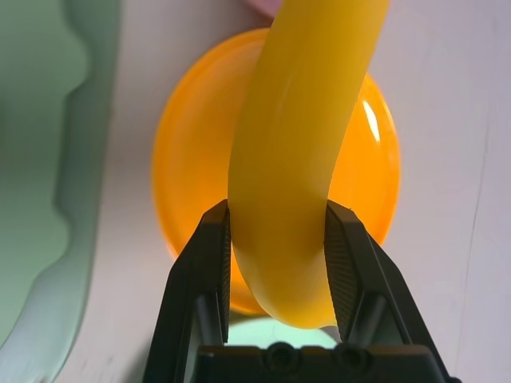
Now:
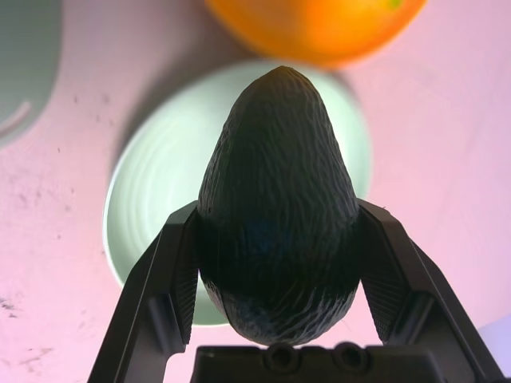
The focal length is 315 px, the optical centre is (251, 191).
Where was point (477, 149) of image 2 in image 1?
[459, 350]
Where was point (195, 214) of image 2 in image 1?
on the gripper
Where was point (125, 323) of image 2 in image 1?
on the gripper
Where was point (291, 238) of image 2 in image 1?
moved
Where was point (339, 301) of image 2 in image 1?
on the gripper
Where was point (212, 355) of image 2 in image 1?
on the gripper
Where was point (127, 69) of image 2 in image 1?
[123, 335]
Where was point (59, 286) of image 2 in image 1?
out of view
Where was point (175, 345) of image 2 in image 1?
on the gripper
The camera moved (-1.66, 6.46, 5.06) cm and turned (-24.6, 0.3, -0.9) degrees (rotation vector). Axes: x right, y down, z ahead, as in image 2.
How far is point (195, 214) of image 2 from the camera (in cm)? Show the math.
Match in image 1: it moves with the camera, so can't triangulate
Estimated depth ≈ 11.1 cm
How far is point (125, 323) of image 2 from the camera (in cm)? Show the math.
Match in image 1: it moves with the camera, so can't triangulate
Estimated depth ≈ 7.1 cm
